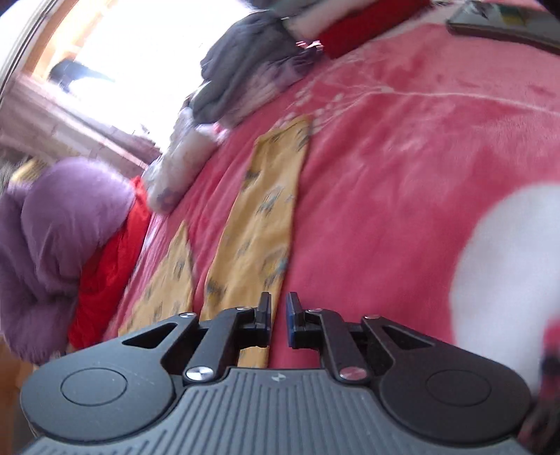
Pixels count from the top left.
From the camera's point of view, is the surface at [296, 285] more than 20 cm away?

No

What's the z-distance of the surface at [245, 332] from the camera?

3.6 in

